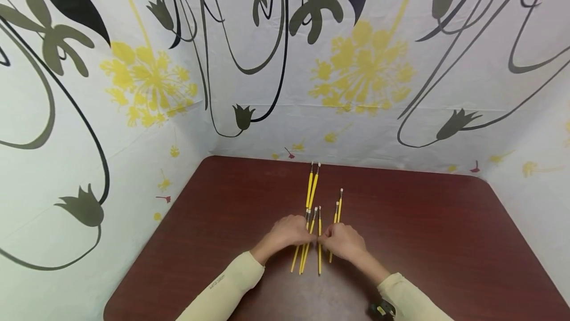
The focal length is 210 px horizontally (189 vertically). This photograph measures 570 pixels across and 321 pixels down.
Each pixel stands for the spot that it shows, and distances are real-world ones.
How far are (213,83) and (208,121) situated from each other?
16.8 centimetres

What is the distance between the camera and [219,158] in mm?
857

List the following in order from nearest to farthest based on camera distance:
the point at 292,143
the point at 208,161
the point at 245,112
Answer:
the point at 245,112 < the point at 292,143 < the point at 208,161

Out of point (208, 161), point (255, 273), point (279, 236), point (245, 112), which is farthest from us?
point (208, 161)

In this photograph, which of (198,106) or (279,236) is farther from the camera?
(198,106)

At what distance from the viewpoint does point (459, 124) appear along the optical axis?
570 millimetres

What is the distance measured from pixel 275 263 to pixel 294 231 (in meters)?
0.12

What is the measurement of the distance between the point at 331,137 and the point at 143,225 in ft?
2.05

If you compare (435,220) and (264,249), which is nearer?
(264,249)

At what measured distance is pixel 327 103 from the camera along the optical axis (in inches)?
23.39

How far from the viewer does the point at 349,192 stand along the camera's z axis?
686 mm

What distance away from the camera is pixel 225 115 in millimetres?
689

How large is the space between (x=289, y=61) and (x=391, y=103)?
291 mm

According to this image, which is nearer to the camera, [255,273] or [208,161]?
[255,273]

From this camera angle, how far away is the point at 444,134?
1.974 feet

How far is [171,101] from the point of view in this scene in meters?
0.62

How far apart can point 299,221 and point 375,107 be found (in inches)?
15.42

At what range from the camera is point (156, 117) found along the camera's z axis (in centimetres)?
61.3

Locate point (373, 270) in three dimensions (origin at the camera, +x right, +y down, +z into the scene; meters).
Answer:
(0.186, 0.244, 0.423)

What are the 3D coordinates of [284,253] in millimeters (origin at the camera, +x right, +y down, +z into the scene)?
(10, 273, 557)

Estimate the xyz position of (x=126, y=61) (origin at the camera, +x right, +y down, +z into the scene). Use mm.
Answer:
(-358, -254, 495)

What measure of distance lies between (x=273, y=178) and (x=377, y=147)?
0.37m

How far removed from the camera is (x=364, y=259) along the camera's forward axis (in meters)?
0.43
